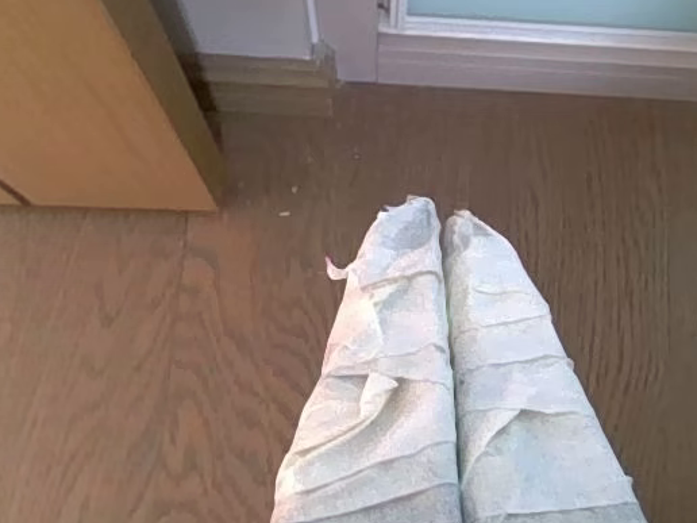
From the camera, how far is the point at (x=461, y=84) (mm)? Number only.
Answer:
769
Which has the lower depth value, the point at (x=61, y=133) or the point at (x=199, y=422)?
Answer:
point at (x=61, y=133)
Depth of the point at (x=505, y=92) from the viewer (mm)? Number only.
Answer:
773
